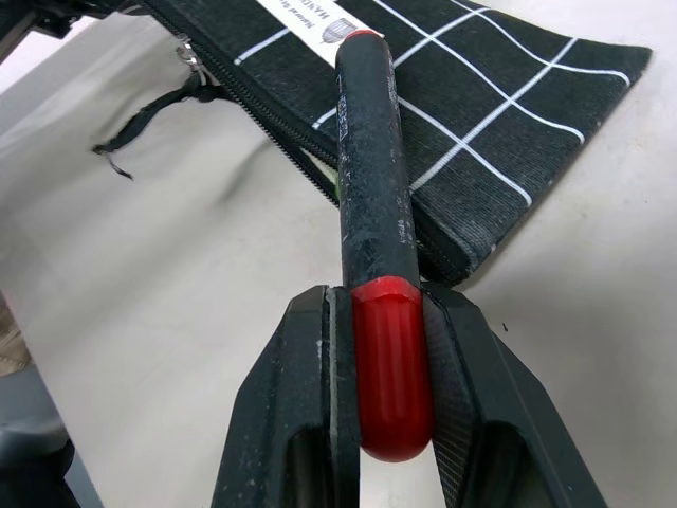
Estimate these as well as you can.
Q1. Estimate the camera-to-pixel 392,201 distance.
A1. I'd say 10.3 cm.

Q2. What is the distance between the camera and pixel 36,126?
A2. 30.7 cm or so.

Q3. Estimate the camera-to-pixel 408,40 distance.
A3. 16.5 cm, roughly.

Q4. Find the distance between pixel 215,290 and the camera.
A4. Maybe 18.2 cm.

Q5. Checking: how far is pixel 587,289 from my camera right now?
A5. 13.4 cm.

